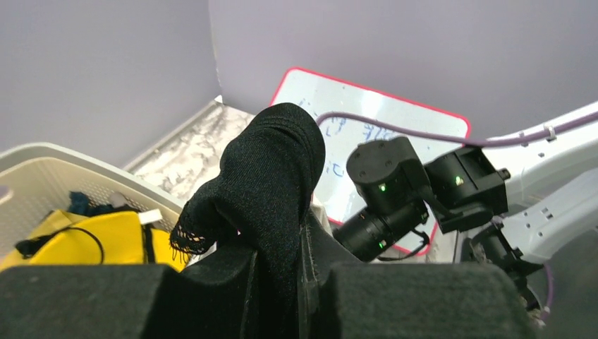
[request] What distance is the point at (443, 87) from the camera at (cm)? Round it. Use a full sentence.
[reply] Looking through the camera, the point at (443, 87) is about 67 centimeters away.
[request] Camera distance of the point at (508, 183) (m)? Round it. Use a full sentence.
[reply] The camera sees the point at (508, 183) at a depth of 0.31 meters.
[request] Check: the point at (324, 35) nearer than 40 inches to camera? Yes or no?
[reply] Yes.
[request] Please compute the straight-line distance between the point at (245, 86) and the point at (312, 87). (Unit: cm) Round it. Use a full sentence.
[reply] The real-world distance between the point at (245, 86) and the point at (312, 87) is approximately 30 centimeters.
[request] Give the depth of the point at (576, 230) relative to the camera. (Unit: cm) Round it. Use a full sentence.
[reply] The point at (576, 230) is at a depth of 39 centimeters.
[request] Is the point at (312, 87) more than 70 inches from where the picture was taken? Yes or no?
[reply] No.
